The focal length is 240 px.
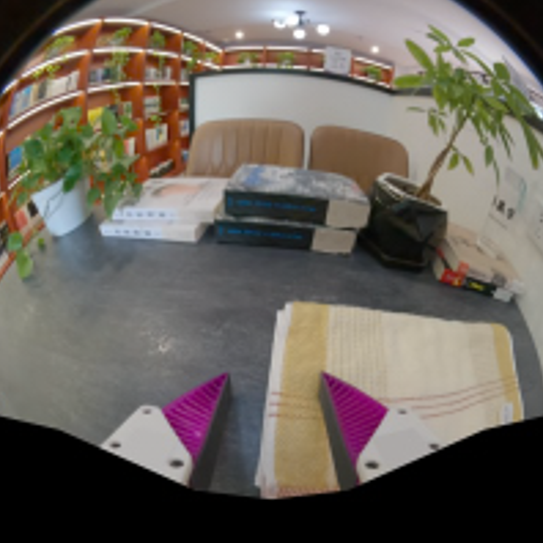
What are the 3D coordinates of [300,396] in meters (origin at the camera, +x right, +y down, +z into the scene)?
(0.023, 0.101, 0.175)

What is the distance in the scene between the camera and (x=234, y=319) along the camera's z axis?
0.25 meters

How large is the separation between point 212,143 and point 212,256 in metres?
0.63

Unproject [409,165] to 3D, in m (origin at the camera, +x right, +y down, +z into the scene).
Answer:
(0.626, -0.488, 0.879)

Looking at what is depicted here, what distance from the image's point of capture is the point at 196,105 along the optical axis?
1112mm

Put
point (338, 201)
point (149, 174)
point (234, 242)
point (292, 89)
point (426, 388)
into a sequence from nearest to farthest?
1. point (426, 388)
2. point (338, 201)
3. point (234, 242)
4. point (292, 89)
5. point (149, 174)

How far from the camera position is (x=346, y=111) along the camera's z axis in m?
1.06

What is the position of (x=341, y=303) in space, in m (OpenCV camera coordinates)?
(0.083, 0.037, 0.275)

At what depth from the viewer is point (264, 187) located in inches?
12.40

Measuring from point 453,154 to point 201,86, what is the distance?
136.6 cm

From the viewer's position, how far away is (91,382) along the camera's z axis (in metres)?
0.17

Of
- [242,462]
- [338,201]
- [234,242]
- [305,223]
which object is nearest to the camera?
[242,462]

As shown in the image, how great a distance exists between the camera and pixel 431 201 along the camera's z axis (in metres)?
0.32

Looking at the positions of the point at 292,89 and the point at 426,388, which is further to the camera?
the point at 292,89

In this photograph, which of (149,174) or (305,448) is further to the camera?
(149,174)

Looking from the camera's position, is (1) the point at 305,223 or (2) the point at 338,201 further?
(1) the point at 305,223

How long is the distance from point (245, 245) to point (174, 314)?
152 millimetres

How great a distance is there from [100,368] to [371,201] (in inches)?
15.84

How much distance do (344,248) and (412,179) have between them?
822 mm

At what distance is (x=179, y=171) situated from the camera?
3023mm

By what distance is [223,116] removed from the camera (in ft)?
3.80

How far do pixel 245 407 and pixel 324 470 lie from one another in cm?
8.6

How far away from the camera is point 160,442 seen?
0.07m
